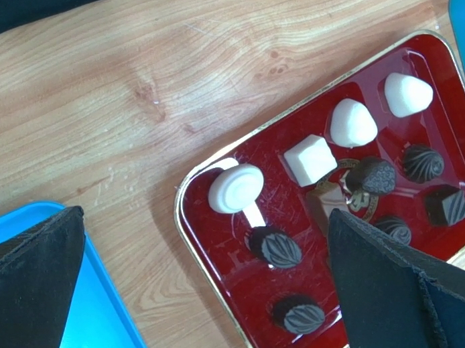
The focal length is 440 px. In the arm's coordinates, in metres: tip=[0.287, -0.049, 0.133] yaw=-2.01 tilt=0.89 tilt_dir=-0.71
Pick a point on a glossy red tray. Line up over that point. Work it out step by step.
Glossy red tray: at (250, 284)
Spot straight below the gripper: (142, 192)
Gap right in the picture ≈ 0.073 m
Gap up in the picture ≈ -0.063 m
Picture right, in the arm's axes = (cos(yaw), sin(yaw)) = (cos(-2.01), sin(-2.01)) = (-0.425, -0.905)
Picture up, in the arm's axes = (-sin(yaw), cos(yaw)) = (0.905, -0.425)
Move = gap right · picture right + gap up · picture up = 0.073 · (-0.425, -0.905) + (-0.063) · (0.905, -0.425) = (-0.088, -0.039) m
Target = tip + move = (0.287, -0.049) + (-0.088, -0.039) = (0.199, -0.088) m
Distance to move = √((-0.088)² + (-0.039)²) = 0.096 m
Lined up before the move (within 0.02 m)? 0.096 ≥ 0.02, so no
